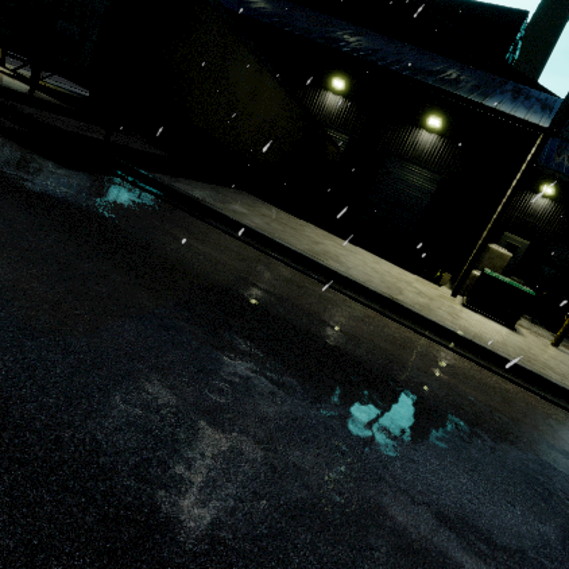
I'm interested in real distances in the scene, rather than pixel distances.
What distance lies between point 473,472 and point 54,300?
4.29m

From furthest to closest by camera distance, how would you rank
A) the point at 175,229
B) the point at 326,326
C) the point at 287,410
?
the point at 175,229
the point at 326,326
the point at 287,410

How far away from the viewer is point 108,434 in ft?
8.68

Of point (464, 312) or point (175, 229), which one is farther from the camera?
point (464, 312)

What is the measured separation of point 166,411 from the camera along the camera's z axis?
3076mm

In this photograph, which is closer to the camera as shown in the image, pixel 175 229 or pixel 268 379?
pixel 268 379

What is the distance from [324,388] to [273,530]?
210 centimetres

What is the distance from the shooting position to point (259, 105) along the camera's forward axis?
14.4 metres

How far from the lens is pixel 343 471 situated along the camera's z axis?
320cm

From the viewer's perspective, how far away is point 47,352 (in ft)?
10.5

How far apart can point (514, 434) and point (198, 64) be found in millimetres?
10576

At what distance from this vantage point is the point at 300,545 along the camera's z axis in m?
2.37

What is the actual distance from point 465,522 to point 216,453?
207cm

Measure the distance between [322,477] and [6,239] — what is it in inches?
165

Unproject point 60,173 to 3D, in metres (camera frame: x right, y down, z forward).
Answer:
(-4.21, -2.01, 8.56)

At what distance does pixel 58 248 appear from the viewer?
514cm

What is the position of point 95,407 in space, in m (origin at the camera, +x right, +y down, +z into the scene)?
(-1.27, 0.84, 2.83)

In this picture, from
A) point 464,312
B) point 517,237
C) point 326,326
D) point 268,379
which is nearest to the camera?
point 268,379

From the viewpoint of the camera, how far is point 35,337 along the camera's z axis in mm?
3331

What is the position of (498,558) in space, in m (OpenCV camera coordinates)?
(1.58, 2.03, 2.90)

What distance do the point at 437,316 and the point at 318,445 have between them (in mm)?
6335

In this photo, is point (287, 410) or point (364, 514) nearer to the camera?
point (364, 514)

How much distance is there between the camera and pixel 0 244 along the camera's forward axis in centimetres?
464
